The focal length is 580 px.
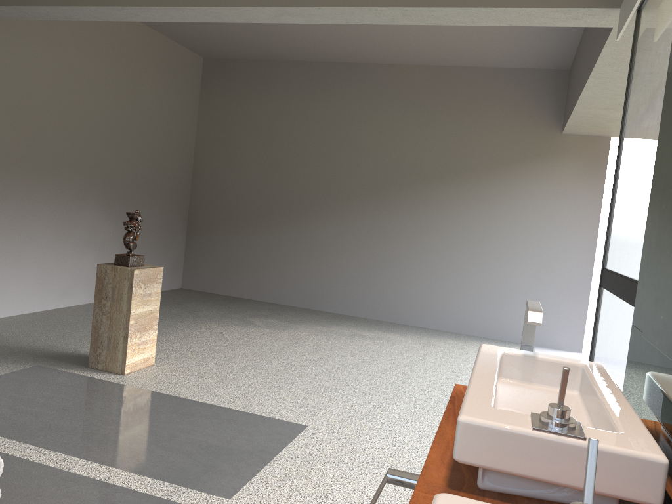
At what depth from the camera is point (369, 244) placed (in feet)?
22.6

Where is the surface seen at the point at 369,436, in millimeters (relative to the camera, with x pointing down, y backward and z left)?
(1048, -3213, -187)

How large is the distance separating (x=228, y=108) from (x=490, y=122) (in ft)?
10.7

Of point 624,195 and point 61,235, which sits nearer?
point 624,195

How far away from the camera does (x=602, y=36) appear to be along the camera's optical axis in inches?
136

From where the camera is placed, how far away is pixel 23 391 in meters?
3.31

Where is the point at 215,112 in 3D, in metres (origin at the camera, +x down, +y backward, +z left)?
(-1.71, -7.46, 1.54)

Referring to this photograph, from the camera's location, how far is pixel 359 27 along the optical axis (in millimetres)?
5593

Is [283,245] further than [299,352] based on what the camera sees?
Yes

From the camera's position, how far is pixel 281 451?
2.88m

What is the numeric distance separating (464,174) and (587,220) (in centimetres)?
139

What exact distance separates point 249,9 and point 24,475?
2.62m

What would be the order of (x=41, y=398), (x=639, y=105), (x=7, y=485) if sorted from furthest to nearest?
(x=639, y=105)
(x=41, y=398)
(x=7, y=485)

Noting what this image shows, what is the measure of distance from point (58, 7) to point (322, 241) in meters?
3.99

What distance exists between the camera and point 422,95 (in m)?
6.68

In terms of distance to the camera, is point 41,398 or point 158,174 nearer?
point 41,398

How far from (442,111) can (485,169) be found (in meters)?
0.83

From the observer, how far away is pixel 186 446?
282cm

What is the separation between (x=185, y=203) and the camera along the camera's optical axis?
7506mm

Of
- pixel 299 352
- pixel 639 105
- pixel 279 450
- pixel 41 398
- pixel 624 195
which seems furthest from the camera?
pixel 639 105

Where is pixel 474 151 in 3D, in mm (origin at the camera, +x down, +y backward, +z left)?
(-1057, -6525, -1549)

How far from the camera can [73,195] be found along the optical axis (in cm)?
560

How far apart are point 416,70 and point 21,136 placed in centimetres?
415
